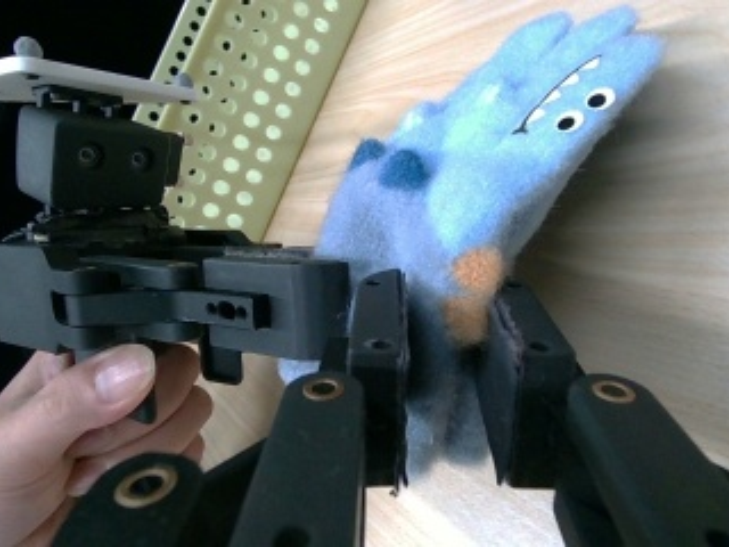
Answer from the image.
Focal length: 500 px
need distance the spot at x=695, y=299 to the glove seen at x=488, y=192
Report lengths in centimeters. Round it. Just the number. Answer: 6
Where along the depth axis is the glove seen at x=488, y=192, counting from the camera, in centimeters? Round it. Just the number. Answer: 9
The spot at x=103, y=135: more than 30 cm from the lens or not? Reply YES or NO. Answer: NO
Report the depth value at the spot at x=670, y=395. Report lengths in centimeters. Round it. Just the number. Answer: 10
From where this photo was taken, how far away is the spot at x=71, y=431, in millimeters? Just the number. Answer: 145
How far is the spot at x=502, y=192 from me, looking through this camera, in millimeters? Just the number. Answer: 88
